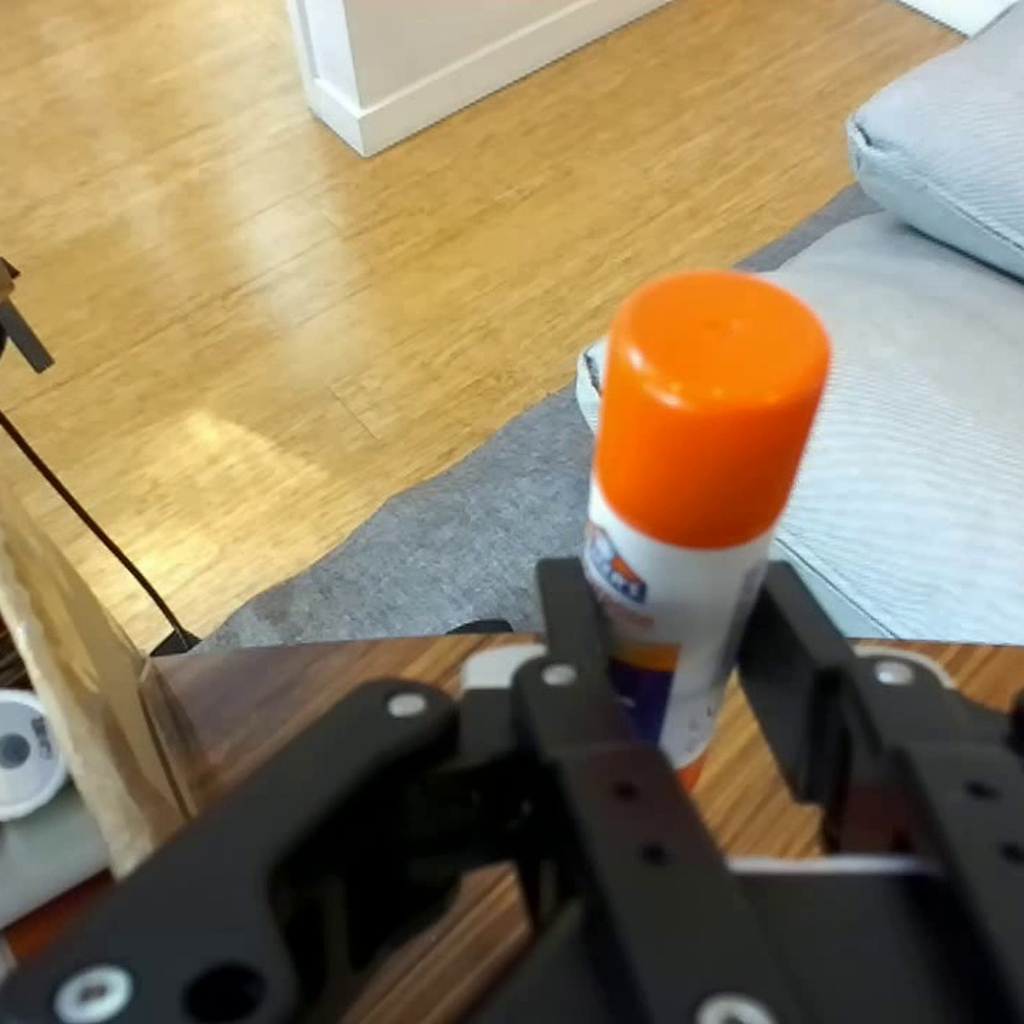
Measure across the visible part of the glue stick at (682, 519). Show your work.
Real span ~ 2.5 cm
Opposite edges: (590, 491), (768, 546)
Apparent span = sqrt((768 - 590)**2 + (546 - 491)**2) = 186 px
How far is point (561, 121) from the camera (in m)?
1.95
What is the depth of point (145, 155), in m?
1.96
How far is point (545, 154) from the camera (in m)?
1.90
